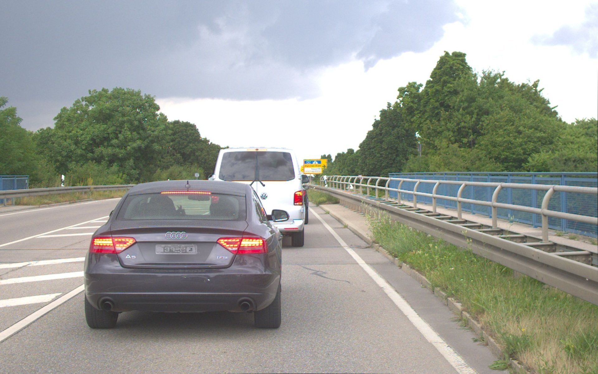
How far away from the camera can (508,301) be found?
9831 mm

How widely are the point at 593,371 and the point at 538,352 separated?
117 cm

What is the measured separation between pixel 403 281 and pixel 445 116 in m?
40.2

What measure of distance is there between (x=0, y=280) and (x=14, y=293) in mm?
1683

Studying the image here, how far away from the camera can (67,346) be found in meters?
9.14

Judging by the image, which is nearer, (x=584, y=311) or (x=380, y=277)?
(x=584, y=311)

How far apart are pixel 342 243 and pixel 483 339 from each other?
12487 millimetres

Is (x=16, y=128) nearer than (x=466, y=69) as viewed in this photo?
Yes

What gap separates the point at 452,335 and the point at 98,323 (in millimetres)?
3231

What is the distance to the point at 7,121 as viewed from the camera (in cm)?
4817

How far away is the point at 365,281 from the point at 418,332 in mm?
4685

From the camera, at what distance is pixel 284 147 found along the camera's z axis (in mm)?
20519

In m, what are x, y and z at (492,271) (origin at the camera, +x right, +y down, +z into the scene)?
(2.20, 0.99, 12.01)

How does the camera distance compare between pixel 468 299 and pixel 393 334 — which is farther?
pixel 468 299

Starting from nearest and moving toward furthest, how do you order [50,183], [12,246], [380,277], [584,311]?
[584,311], [380,277], [12,246], [50,183]

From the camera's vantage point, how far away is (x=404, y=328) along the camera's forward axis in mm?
10245

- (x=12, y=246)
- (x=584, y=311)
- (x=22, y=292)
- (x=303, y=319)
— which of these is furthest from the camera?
(x=12, y=246)

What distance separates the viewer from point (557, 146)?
161 feet

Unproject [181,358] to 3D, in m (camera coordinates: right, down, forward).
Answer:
(-0.93, 1.41, 8.64)

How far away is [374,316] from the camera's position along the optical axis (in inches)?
435

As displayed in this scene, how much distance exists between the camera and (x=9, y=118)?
158 ft

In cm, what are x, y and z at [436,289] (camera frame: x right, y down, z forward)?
(175, 132, 1339)

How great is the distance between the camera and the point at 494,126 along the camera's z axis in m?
50.1
